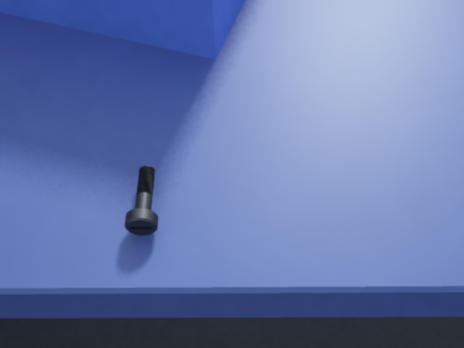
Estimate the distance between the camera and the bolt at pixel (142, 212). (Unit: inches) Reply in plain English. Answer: The bolt at pixel (142, 212) sits about 11.3 inches away.
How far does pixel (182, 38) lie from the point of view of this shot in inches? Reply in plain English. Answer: I'd say 14.3 inches.
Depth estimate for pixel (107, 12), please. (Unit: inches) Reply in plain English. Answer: I'd estimate 14.4 inches.
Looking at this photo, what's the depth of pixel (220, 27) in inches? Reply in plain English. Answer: About 14.2 inches from the camera.
